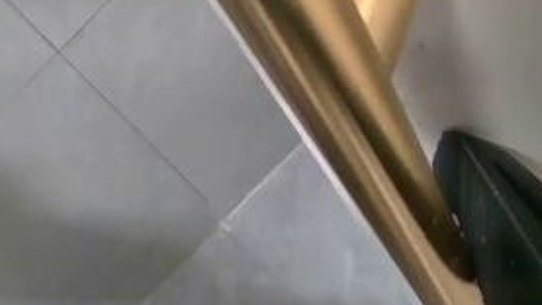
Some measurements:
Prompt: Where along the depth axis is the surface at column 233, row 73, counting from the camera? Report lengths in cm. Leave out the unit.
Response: 80.1

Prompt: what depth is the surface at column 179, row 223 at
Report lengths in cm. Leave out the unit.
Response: 88.0

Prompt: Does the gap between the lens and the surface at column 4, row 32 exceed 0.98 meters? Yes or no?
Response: No

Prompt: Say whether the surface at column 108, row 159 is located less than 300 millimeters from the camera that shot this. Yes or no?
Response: No

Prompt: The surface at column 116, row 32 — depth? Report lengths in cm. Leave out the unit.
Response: 67.9

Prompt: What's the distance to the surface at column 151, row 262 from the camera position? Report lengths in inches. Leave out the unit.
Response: 35.0

